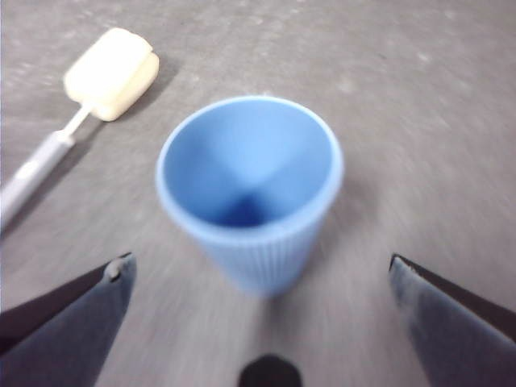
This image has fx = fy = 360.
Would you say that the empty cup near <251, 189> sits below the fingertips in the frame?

No.

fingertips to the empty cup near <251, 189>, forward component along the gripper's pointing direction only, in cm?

The empty cup near <251, 189>: 8.9 centimeters.

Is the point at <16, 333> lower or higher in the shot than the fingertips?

The point at <16, 333> is lower in the shot.

